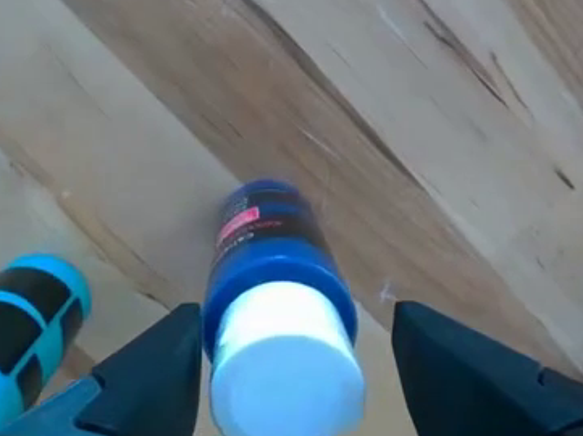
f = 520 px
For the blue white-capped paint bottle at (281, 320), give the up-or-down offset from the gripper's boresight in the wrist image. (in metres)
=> Up: 0.011 metres
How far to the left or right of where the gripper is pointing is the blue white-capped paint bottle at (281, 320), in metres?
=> Left: 0.006 metres
